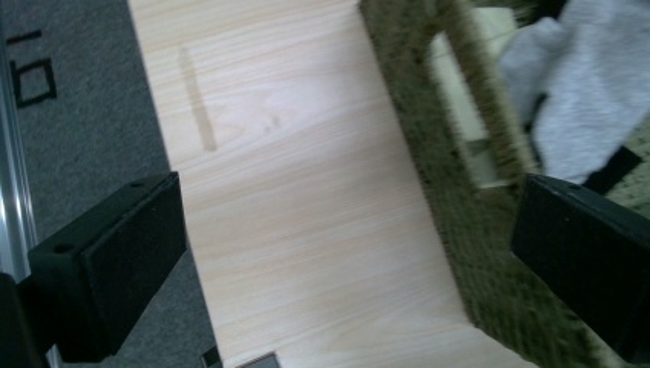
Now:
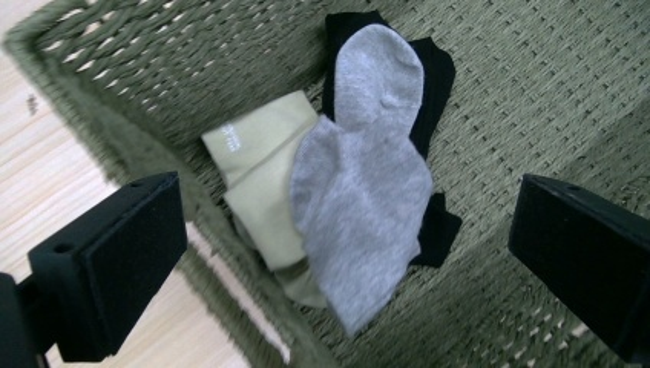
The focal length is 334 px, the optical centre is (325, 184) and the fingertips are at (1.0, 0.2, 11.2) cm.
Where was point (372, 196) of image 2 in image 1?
[605, 81]
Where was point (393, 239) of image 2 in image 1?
[615, 122]
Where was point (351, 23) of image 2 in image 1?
out of view
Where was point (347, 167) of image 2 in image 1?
[580, 52]
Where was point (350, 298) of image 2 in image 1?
[559, 158]
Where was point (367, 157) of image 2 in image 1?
[609, 46]
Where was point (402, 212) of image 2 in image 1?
[636, 99]
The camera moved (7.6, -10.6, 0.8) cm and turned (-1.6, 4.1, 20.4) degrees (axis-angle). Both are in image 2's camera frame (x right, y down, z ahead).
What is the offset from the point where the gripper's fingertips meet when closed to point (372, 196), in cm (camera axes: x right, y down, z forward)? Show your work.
Same point in image 1: (605, 81)
Lens distortion: small
Without the rotation = (605, 81) rotated by (1.6, -4.1, -20.4) degrees = (518, -8)
Shift in y = -8 − 196 = -204 px
Pixels from centre = -8 − 184 = -192 px
Depth = (focal length × move down − pixels from centre × move ahead) / shift = (334 × (-10.6) − (-192) × 0.8) / (-204) = (-3540.4 − (-153.6)) / (-204) = -3386.8 / (-204) = 16.6 cm
Right of the camera = (x − centre x) × depth / focal length = (372 − 325) × 16.6 / 334 = 2.3 cm
Down from the camera = (y − centre y) × depth / focal length = (196 − 184) × 16.6 / 334 = 0.6 cm
From the fingertips = (right, down, depth) − fingertips = (2.3, 0.6, 16.6) − (1.0, 0.2, 11.2) = (1.3, 0.4, 5.4) cm
Would closing now pinch that exact spot? no
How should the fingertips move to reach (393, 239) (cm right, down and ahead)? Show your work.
Same point in image 1: (615, 122)
Lens distortion: small
Without the rotation = (615, 122) rotated by (1.6, -4.1, -20.4) degrees = (540, 27)
Shift in y = 27 − 239 = -212 px
Pixels from centre = 27 − 184 = -157 px
Depth = (focal length × move down − pixels from centre × move ahead) / shift = (334 × (-10.6) − (-157) × 0.8) / (-212) = (-3540.4 − (-125.6)) / (-212) = -3414.8 / (-212) = 16.1 cm
Right of the camera = (x − centre x) × depth / focal length = (393 − 325) × 16.1 / 334 = 3.3 cm
Down from the camera = (y − centre y) × depth / focal length = (239 − 184) × 16.1 / 334 = 2.7 cm
From the fingertips = (right, down, depth) − fingertips = (3.3, 2.7, 16.1) − (1.0, 0.2, 11.2) = (2.3, 2.5, 4.9) cm
Would closing now pinch that exact spot? no
